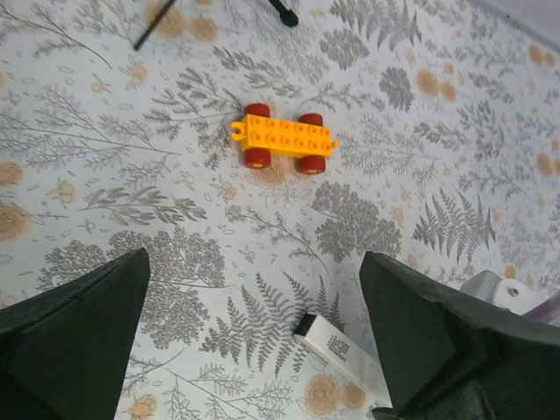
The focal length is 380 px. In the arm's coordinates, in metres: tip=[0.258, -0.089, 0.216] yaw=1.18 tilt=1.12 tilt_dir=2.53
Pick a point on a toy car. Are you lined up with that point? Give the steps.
Toy car: at (269, 136)
Going straight down, the gripper lands at: (164, 277)
Error right in the image ≈ 0.087 m
Error up in the image ≈ 0.135 m
Image right, in the arm's axes = (cos(yaw), sin(yaw)) = (cos(1.18), sin(1.18)) = (0.381, 0.925)
Image up, in the arm's axes = (-sin(yaw), cos(yaw)) = (-0.925, 0.381)
Move = error right × image right + error up × image up = 0.087 × (0.381, 0.925) + 0.135 × (-0.925, 0.381) = (-0.092, 0.132) m
New position = tip + move = (0.258, -0.089) + (-0.092, 0.132) = (0.166, 0.043) m
Distance to move = √((-0.092)² + 0.132²) = 0.161 m
Lined up (within 0.02 m)? 0.161 ≥ 0.02, so no
